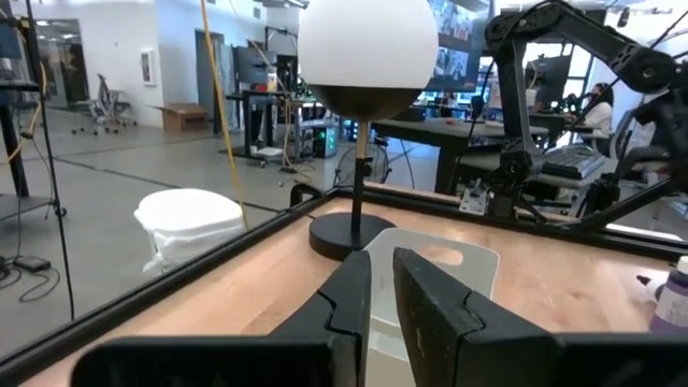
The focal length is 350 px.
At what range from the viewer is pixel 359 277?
8.2cm

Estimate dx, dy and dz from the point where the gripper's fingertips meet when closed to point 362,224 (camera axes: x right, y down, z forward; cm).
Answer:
(1.7, 2.6, 48.7)

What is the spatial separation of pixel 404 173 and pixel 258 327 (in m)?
3.162

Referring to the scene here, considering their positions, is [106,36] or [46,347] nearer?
[46,347]

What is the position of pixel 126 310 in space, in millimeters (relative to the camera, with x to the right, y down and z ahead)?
(-234, 119, 366)

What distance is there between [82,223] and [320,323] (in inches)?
123.20

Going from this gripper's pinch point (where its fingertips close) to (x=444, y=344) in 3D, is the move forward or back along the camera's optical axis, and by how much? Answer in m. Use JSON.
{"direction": "back", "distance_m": 0.044}

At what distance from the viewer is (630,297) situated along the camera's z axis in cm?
48.0

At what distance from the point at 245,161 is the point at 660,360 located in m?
4.788

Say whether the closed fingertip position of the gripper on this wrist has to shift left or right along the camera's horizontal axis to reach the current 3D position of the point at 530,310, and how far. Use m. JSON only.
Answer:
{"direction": "right", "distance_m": 0.221}

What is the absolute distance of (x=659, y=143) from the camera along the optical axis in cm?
47.6

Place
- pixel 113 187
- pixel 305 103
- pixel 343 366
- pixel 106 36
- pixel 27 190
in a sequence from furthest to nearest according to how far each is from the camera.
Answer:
pixel 106 36
pixel 305 103
pixel 113 187
pixel 27 190
pixel 343 366

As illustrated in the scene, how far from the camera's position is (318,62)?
0.445 metres

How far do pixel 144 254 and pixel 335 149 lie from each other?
3.324 m

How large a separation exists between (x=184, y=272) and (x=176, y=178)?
3629 mm

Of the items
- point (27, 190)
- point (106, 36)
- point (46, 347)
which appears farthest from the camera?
point (106, 36)

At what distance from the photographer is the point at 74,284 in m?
1.796

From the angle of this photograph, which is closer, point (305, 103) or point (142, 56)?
point (305, 103)

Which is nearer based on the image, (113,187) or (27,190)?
(27,190)

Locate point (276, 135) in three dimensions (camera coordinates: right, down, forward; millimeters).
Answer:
(-1012, -894, 5048)

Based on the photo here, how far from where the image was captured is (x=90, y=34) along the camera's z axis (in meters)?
5.461

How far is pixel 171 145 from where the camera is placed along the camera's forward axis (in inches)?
202.33

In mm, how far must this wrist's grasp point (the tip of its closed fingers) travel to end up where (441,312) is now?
44

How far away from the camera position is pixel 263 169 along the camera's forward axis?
14.107ft

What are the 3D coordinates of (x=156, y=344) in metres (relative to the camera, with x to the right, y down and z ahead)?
(-0.019, 0.015, 0.035)

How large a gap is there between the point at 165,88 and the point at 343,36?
6.281m

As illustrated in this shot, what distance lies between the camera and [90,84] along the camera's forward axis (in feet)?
18.594
